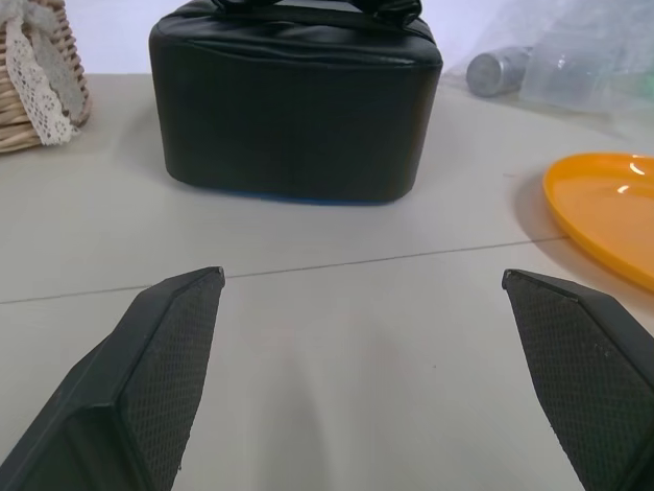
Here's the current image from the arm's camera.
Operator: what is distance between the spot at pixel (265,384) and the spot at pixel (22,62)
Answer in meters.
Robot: 0.323 m
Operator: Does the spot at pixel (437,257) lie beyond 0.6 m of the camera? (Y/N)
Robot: N
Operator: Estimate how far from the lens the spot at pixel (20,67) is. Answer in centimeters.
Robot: 31.8 cm
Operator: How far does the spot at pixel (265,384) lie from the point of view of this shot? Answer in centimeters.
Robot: 17.8 cm
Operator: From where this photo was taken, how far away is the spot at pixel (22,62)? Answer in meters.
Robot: 0.317 m
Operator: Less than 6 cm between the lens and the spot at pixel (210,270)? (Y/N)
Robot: N
